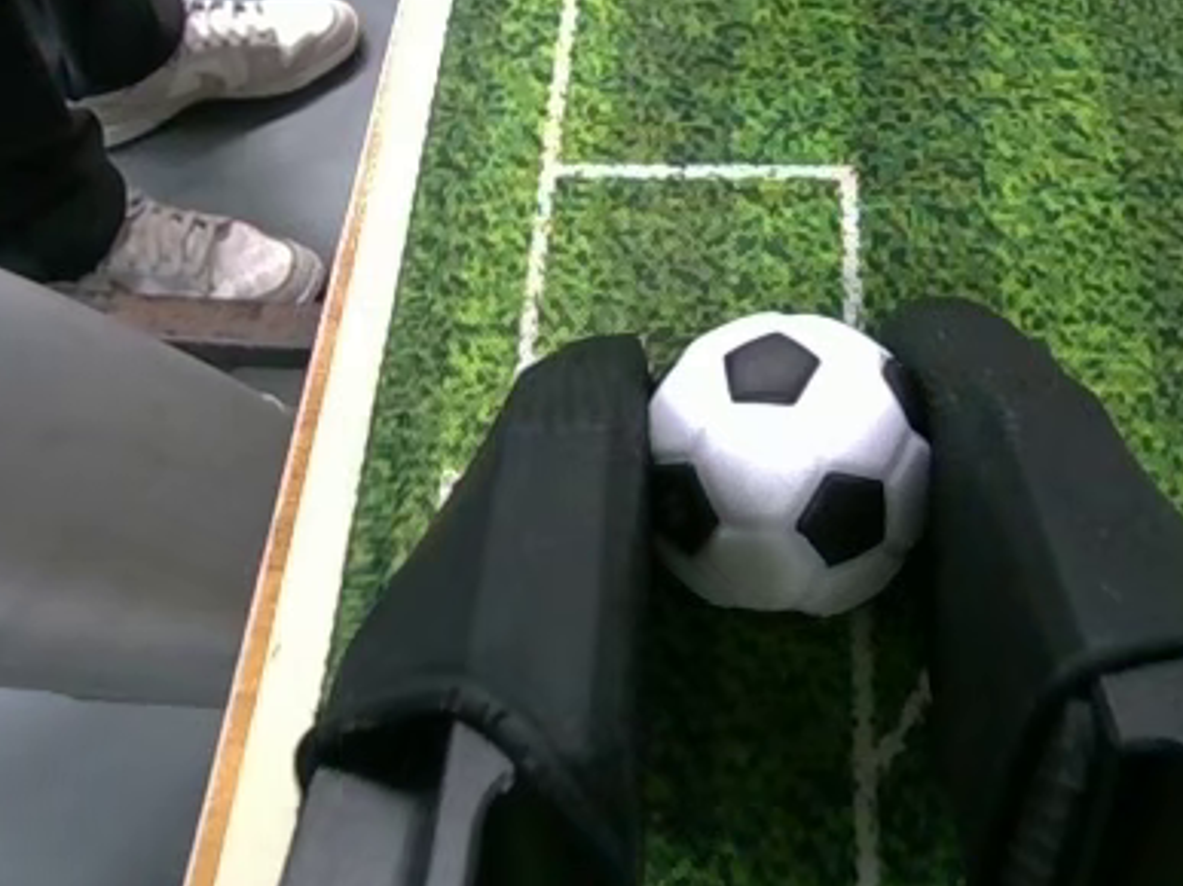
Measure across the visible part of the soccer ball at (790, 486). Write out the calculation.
True span ≈ 2.0 cm
Edge pixels: (790, 316), (790, 612)
Span in pixels = 612 - 316 = 296 px
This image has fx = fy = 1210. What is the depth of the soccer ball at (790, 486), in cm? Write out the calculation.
Distance = focal length · true span / span in pixels = 1210 · 2.0 / 296 = 8.2 cm
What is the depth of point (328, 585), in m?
0.093
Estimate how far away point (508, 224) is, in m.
0.110
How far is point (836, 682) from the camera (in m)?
0.089
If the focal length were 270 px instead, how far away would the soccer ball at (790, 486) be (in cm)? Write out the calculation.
Distance = focal length · true span / span in pixels = 270 · 2.0 / 296 = 1.8 cm
